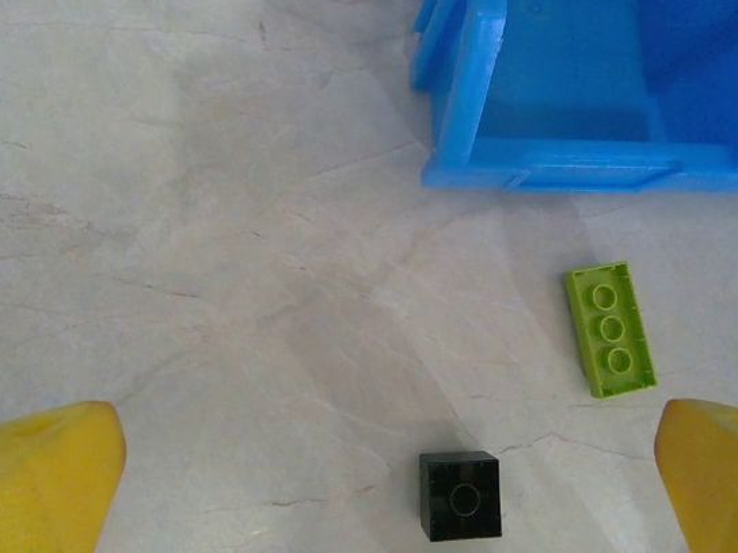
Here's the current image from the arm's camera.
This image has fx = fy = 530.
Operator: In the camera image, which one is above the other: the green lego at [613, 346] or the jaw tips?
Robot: The green lego at [613, 346]
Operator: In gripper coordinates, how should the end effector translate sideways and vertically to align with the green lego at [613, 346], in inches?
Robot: 4.5 inches to the right / 3.8 inches down
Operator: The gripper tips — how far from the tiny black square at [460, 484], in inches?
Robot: Around 6.2 inches
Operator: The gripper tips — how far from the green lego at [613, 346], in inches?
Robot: Around 8.2 inches
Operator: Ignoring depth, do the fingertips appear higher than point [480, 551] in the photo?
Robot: Yes
